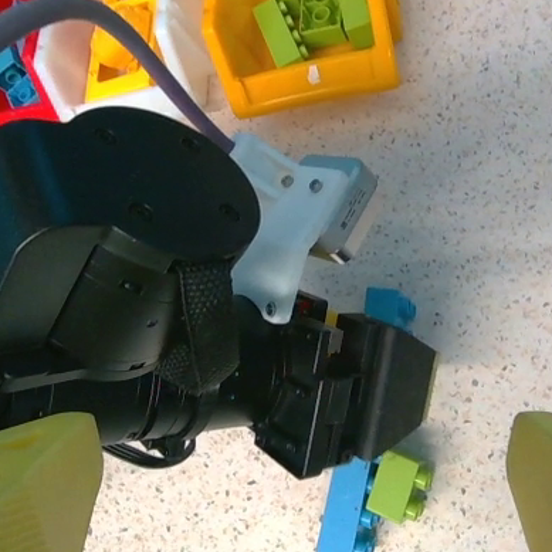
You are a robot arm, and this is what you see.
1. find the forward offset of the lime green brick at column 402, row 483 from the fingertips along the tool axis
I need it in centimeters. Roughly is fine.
Close to 13 centimeters.
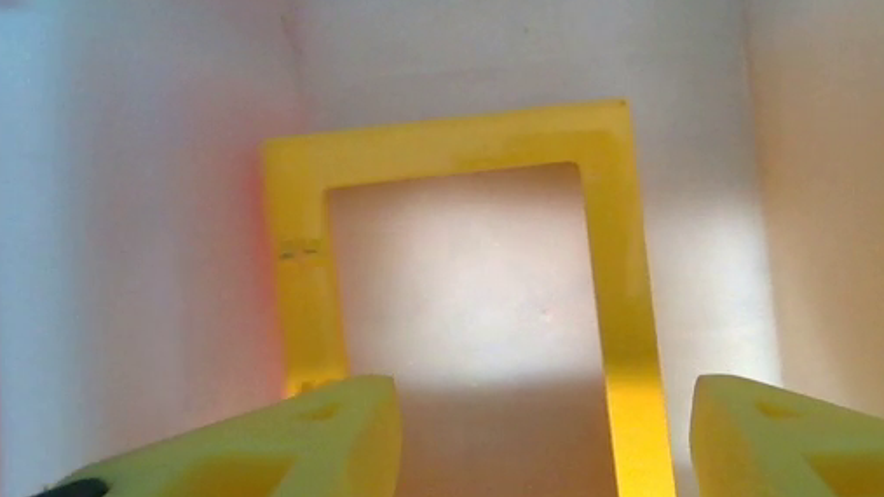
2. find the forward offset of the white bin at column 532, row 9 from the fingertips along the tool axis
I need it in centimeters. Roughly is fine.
Close to 8 centimeters.
